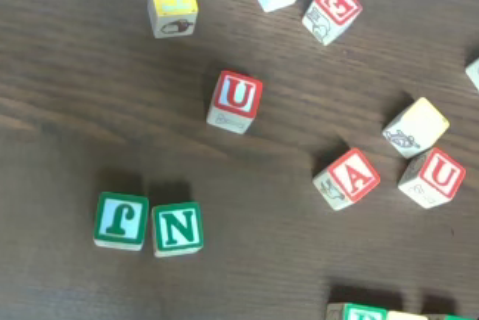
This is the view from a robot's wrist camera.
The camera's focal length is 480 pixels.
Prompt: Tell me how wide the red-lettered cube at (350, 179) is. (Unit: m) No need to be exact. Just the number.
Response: 0.04

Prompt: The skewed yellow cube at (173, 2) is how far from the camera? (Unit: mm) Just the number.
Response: 341

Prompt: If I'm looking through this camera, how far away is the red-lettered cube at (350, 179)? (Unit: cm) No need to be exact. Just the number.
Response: 33

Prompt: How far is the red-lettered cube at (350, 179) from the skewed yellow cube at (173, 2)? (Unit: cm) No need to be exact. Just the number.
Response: 18

